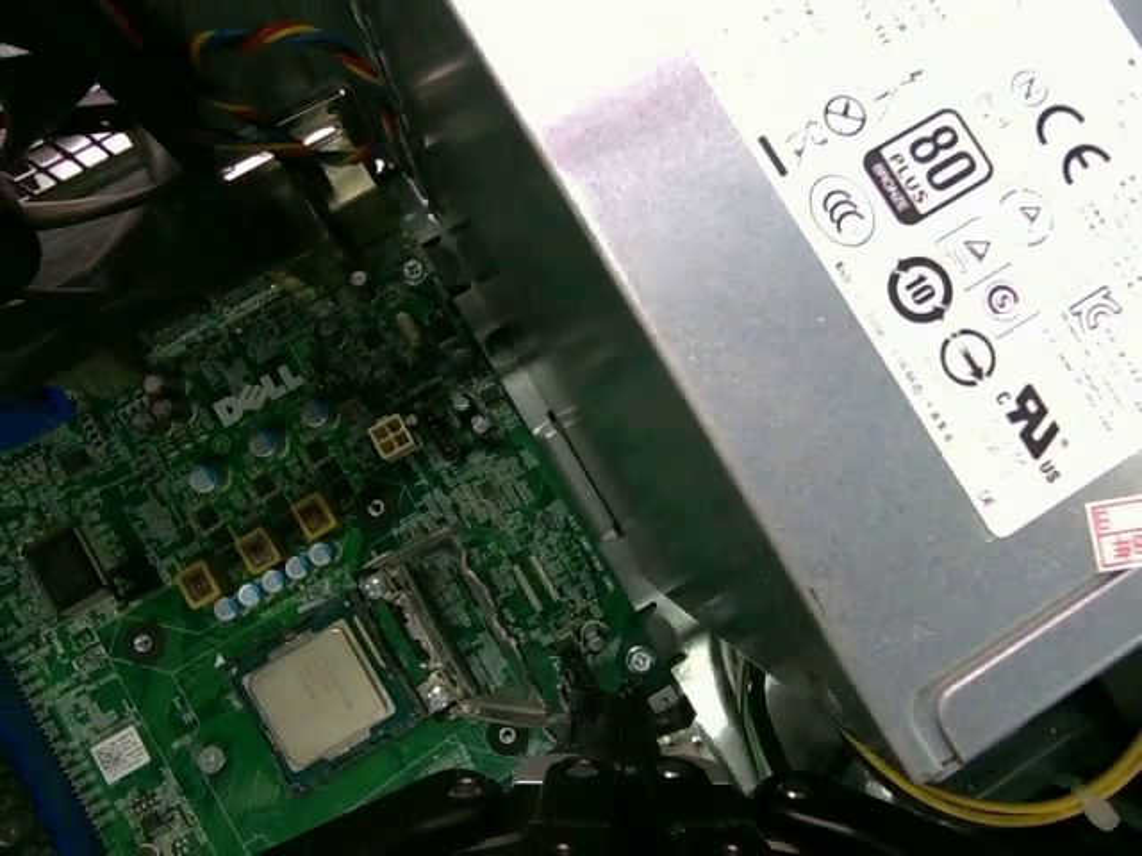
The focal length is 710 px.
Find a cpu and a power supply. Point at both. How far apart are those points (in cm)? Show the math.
Cpu: pixel (318, 692), depth: about 19.4 cm
Power supply: pixel (857, 302), depth: about 7.0 cm
Difference across the image: about 12.9 cm
Depth difference = 19.4 - 7.0 = 12.4 cm
Straight-line distance = sqrt(difference across the image^2 + depth difference^2) = sqrt(12.9^2 + 12.4^2) = 17.9 cm
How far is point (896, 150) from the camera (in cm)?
7.2
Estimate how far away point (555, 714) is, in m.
0.202
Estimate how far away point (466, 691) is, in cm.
20.1
